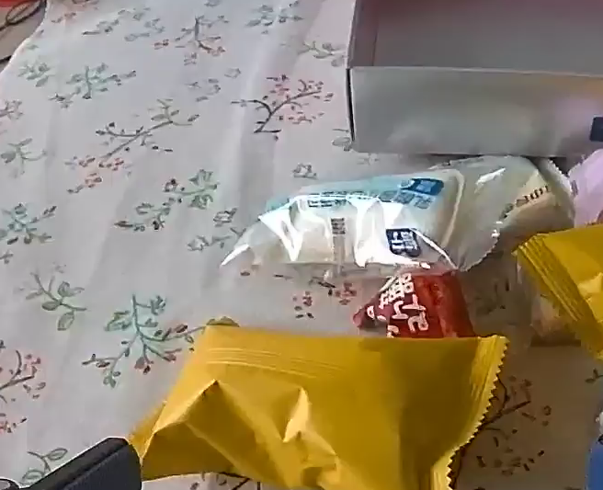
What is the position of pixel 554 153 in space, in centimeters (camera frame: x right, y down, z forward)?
(11.5, -4.3, 29.6)

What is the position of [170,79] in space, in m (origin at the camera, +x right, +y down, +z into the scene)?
(-0.081, -0.101, 0.405)

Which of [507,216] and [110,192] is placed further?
[110,192]

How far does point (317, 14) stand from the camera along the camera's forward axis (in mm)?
433

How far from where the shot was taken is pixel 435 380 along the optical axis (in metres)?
0.20

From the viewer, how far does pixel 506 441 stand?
0.22 metres

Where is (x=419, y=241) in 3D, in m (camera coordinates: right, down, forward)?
(0.040, -0.001, 0.230)

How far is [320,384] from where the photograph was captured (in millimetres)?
195

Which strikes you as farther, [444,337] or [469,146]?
[469,146]

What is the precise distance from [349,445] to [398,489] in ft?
0.06

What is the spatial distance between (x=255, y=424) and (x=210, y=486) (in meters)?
0.04

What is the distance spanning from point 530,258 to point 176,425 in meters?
0.12

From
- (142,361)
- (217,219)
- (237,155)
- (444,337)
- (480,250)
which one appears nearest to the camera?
(444,337)

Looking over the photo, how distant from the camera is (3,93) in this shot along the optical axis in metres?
0.43

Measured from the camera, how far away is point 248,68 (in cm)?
39.8

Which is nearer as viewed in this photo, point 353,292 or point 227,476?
point 227,476

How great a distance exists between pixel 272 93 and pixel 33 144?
144 mm

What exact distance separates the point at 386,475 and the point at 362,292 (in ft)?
0.35

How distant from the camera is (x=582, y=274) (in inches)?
7.74

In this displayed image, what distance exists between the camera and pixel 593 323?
196 millimetres

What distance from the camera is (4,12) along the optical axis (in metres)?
1.28

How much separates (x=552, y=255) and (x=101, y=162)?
9.80 inches

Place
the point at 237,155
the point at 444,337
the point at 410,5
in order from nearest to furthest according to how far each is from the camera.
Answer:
the point at 444,337
the point at 237,155
the point at 410,5
